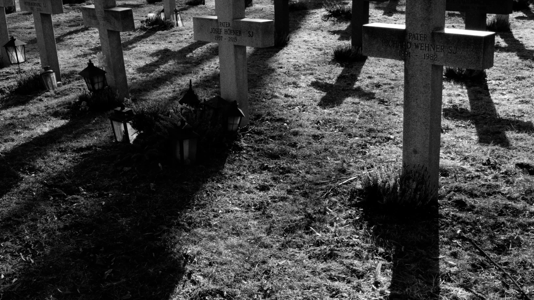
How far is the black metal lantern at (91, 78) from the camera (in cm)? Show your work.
Endpoints: (88, 61), (103, 90)
Real span ≈ 32.8 cm
Span in the image = √((103 - 88)² + (90 - 61)²) = 33 px
Focal length ≈ 640 px
Distance = focal length × real span / span in the image = 640 × 32.8 / 33 = 636.1 cm
